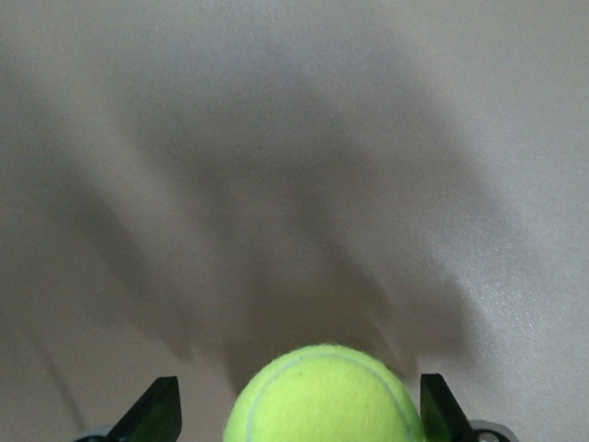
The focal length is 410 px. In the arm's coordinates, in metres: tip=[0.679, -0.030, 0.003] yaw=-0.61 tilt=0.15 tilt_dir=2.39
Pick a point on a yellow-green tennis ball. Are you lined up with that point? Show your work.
Yellow-green tennis ball: at (325, 425)
Spot straight below the gripper: (300, 391)
Gap right in the image ≈ 0.015 m
Gap up in the image ≈ 0.006 m (measured in the arm's xy plane; from this camera angle, the point appears below the landing spot)
Image right, in the arm's axes = (cos(yaw), sin(yaw)) = (cos(-0.61), sin(-0.61)) = (0.820, -0.573)
Image up, in the arm's axes = (-sin(yaw), cos(yaw)) = (0.573, 0.820)
Move = gap right * image right + gap up * image up = 0.015 * (0.820, -0.573) + 0.006 * (0.573, 0.820) = (0.016, -0.004) m
New position = tip + move = (0.679, -0.030) + (0.016, -0.004) = (0.695, -0.034) m
Length of the move = sqrt(0.016^2 + (-0.004)^2) = 0.016 m
Lined up (within 0.02 m)? 0.016 < 0.02, so yes
